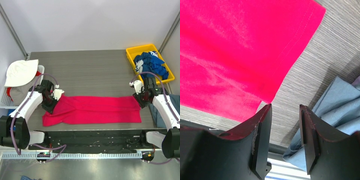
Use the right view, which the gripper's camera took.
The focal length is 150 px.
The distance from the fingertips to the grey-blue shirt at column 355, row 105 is 11 cm.
